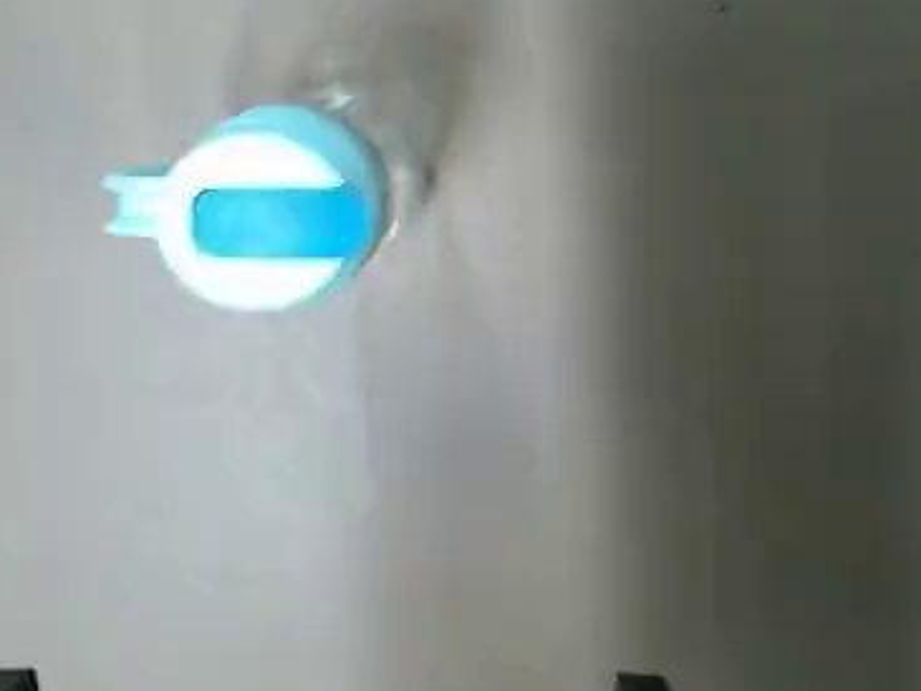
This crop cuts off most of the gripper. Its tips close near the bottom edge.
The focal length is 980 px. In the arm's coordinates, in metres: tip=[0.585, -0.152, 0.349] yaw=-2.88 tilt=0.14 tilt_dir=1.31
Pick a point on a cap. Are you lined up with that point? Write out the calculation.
Cap: pixel (266, 218)
Where the gripper would land: (428, 302)
Offset right in the image ≈ -0.041 m
Offset up in the image ≈ 0.061 m
Image right, in the arm's axes = (cos(yaw), sin(yaw)) = (cos(-2.88), sin(-2.88)) = (-0.966, -0.259)
Image up, in the arm's axes = (-sin(yaw), cos(yaw)) = (0.259, -0.966)
Move = offset right × image right + offset up × image up = -0.041 × (-0.966, -0.259) + 0.061 × (0.259, -0.966) = (0.055, -0.048) m
Goal = tip + move = (0.585, -0.152) + (0.055, -0.048) = (0.640, -0.200) m
Length of the move = √(0.055² + (-0.048)²) = 0.073 m
Lined up (within 0.02 m)? 0.073 ≥ 0.02, so no
